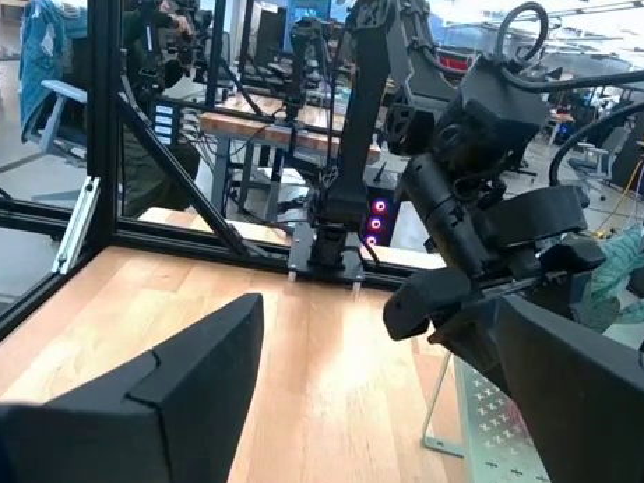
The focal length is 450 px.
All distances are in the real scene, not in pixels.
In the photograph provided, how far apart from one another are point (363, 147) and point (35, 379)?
1.573ft

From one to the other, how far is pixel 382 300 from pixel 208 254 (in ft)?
0.945

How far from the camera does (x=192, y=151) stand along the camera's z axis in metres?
2.130

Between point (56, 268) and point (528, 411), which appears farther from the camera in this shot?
point (56, 268)

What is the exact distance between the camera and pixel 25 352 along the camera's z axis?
48.6 cm

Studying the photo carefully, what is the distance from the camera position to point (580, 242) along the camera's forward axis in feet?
1.091

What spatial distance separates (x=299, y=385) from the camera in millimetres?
511

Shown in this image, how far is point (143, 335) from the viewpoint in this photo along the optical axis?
1.784ft

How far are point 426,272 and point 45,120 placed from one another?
8.456ft

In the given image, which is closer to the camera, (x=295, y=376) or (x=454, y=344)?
(x=454, y=344)

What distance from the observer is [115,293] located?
613 mm

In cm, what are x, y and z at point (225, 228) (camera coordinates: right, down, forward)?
(-15.4, -2.2, 73.9)

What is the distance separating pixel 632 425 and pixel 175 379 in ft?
0.212

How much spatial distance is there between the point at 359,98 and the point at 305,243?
0.936 ft

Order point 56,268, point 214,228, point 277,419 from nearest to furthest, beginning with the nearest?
point 277,419 < point 56,268 < point 214,228

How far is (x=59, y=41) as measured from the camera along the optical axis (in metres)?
2.125

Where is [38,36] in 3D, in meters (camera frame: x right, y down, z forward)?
(-1.295, -0.936, 2.106)

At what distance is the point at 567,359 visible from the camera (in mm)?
75

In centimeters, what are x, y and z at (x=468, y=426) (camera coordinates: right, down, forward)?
(10.0, 12.5, 30.3)

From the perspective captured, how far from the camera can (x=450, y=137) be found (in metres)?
0.337

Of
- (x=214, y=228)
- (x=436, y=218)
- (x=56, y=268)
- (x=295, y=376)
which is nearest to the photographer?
(x=436, y=218)

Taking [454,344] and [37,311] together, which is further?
[37,311]

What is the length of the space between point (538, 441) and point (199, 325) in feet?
0.226
